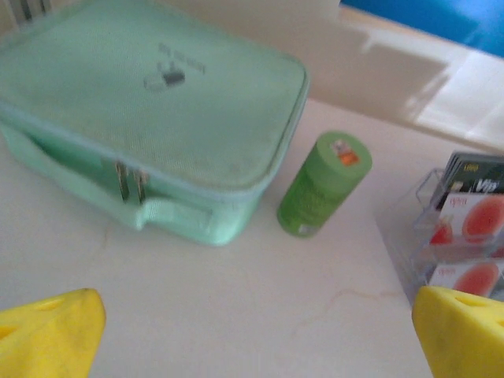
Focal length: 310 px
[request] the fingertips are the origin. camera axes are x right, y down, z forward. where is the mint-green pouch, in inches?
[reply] -2.9, -3.6, 6.2
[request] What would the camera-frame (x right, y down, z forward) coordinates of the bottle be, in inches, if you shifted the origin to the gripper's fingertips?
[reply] 2.6, -2.2, 5.9
